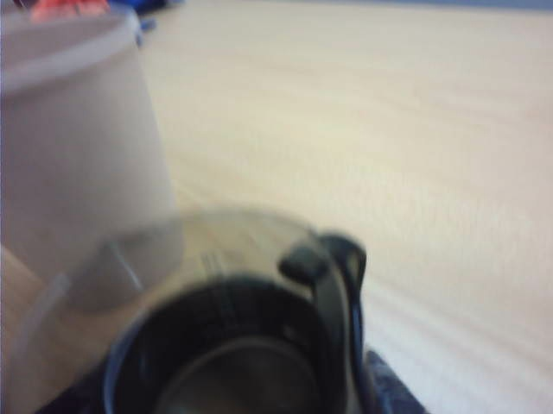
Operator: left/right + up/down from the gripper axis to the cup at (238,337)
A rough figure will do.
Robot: 1 cm to the left, then 3 cm down
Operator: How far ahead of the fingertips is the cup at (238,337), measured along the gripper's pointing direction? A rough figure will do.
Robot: approx. 3 cm
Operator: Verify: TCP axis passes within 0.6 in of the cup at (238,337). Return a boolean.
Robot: false
